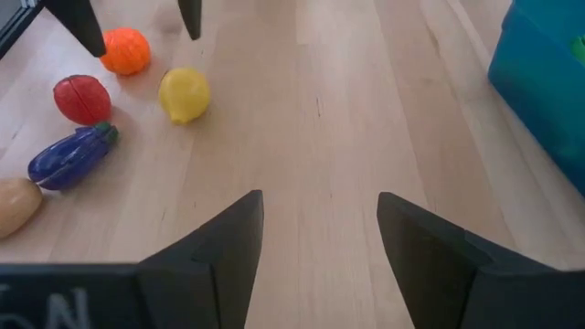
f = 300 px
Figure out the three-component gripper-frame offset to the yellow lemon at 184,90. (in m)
Left 0.103 m, up 0.025 m and forward 0.165 m.
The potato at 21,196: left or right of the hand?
Left.
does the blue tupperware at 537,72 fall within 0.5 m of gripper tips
Yes.
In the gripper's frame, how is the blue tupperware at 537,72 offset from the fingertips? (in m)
Right 0.170 m, up 0.041 m and forward 0.132 m.
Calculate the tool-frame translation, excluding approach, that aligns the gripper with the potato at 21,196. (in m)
Left 0.214 m and down 0.046 m.
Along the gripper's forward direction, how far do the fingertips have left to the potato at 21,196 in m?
0.102 m.
